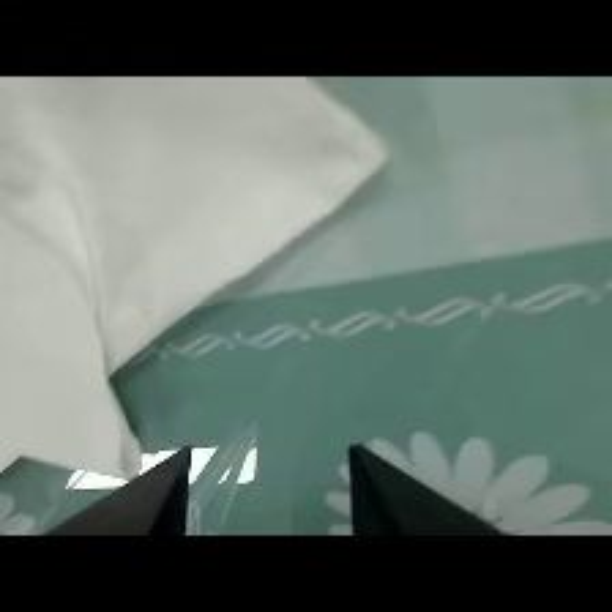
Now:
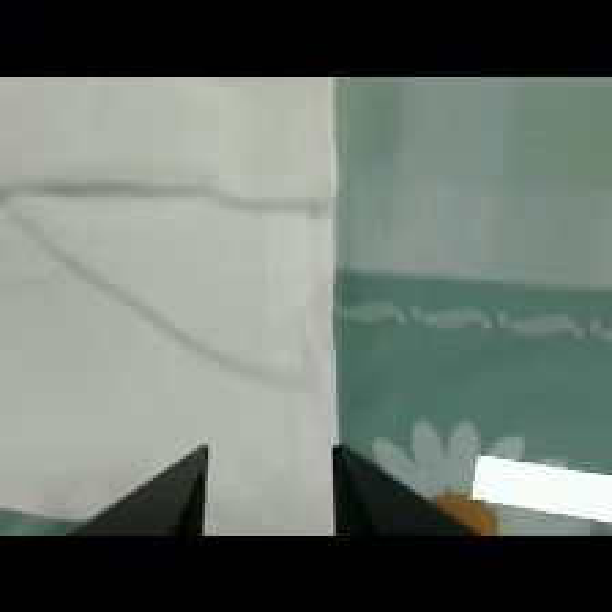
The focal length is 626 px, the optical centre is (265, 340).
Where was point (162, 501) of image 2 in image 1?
on the gripper
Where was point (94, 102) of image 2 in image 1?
out of view
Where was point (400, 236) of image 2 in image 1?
[291, 252]
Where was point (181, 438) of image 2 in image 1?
hidden
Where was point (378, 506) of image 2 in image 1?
on the gripper
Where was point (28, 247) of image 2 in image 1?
out of view
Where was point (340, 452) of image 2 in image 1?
on the gripper
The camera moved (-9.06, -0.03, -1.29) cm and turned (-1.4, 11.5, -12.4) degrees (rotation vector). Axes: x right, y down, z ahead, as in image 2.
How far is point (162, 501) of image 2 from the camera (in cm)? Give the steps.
Same point in image 1: it moves with the camera, so can't triangulate
Depth ≈ 14.9 cm
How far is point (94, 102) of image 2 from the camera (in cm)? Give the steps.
Same point in image 1: out of view, so can't triangulate
Depth ≈ 27.2 cm
